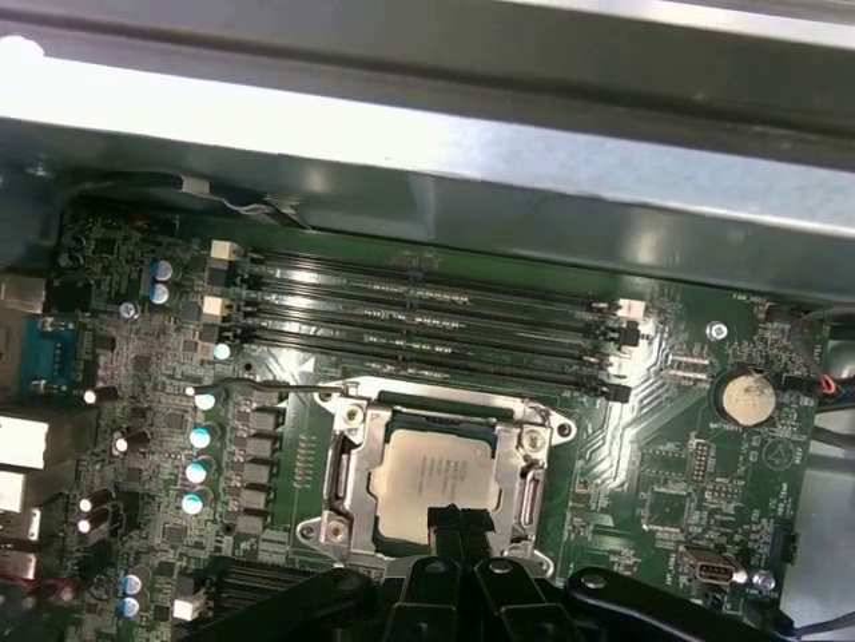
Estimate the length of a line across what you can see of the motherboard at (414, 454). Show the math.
Actual span ≈ 28.8 cm
Endpoints: (77, 419), (798, 494)
Apparent span = √((798 - 77)² + (494 - 419)²) = 725 px
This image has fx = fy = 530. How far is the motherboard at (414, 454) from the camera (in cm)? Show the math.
Depth = focal length × actual span / apparent span = 530 × 28.8 / 725 = 21.1 cm
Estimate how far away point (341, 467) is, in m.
0.208
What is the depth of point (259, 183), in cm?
16.5
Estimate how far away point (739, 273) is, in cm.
17.1
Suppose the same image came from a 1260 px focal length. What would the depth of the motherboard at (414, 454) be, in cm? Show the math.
Depth = focal length × actual span / apparent span = 1260 × 28.8 / 725 = 50.1 cm
